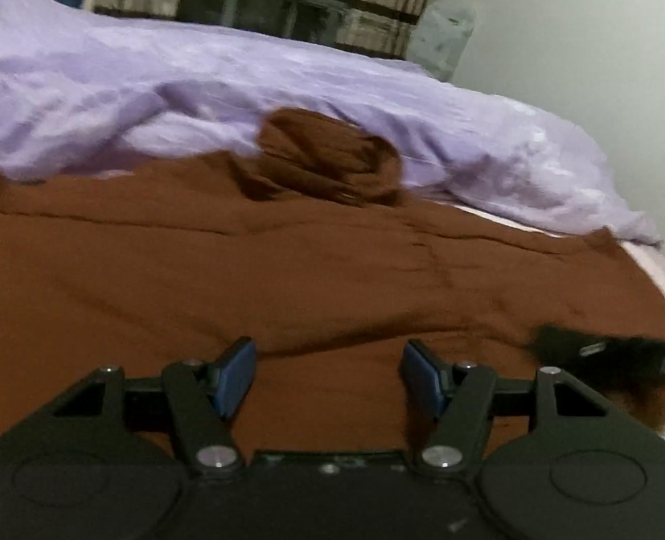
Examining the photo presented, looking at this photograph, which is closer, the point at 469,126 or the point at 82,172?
the point at 82,172

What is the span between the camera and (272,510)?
0.048 meters

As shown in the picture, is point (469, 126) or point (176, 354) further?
point (469, 126)

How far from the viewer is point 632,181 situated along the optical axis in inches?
43.62

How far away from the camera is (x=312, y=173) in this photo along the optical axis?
0.285 m

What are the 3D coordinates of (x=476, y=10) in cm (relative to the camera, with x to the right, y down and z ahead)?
(87.9, -156.8, 181.7)

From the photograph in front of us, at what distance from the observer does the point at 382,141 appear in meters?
0.371

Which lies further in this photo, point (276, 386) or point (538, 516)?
point (276, 386)

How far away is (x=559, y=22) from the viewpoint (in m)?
1.303

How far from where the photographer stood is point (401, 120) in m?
0.410

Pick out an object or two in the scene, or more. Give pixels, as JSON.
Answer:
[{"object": "purple duvet", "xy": [167, 72]}]

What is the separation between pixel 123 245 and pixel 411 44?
245.7 cm

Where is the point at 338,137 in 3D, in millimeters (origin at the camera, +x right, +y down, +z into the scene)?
(5, -102, 283)

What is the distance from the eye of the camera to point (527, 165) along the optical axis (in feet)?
1.461

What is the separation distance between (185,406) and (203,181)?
234 millimetres

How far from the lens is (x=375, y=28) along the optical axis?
6.661ft

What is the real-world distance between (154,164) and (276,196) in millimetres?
106

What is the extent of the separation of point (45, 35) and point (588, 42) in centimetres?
188.8
